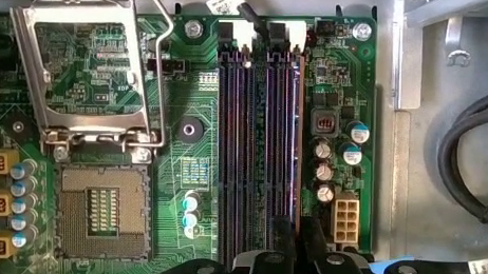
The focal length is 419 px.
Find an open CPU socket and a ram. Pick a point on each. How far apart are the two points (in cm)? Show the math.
Open CPU socket: pixel (103, 205), depth ≈ 18.2 cm
Ram: pixel (295, 189), depth ≈ 17.0 cm
Gap across the image ≈ 8.4 cm
Depth gap = 18.2 - 17.0 = 1.2 cm
Total distance = √(gap across the image² + depth gap²) = √(8.4² + 1.2²) = 8.5 cm
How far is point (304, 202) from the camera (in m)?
0.180
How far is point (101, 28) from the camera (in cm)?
17.9
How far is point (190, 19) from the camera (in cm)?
17.8
